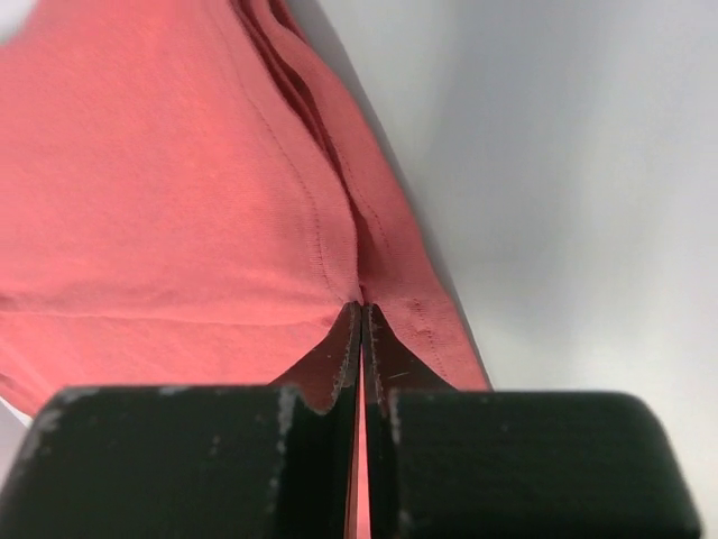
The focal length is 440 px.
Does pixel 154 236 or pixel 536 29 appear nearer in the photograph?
pixel 536 29

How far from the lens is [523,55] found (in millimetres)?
112

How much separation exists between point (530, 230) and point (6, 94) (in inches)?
9.07

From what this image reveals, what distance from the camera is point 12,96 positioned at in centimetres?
19.2

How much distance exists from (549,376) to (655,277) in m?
0.056

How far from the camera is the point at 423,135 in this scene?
135mm

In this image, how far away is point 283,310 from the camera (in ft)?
0.628

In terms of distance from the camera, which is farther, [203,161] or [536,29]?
[203,161]

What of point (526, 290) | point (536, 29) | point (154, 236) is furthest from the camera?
point (154, 236)

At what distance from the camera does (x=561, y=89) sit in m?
0.112

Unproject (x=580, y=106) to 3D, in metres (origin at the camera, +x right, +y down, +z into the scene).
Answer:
(0.058, -0.039, 0.112)

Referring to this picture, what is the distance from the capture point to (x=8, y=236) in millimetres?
281

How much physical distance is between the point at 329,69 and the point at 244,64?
2.8 cm

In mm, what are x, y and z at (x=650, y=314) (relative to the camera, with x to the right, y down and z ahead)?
(93, 19, 135)

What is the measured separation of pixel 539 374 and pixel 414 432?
0.151m

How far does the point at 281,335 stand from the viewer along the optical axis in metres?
0.205

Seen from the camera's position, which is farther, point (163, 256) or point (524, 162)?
point (163, 256)

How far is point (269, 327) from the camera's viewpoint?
0.680ft

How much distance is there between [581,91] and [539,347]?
0.090 m

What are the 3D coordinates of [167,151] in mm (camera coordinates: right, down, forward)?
(-77, -42, 173)

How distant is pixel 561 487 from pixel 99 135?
0.213 m

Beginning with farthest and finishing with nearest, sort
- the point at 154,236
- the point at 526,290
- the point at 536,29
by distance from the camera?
1. the point at 154,236
2. the point at 526,290
3. the point at 536,29

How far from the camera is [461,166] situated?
0.135 m
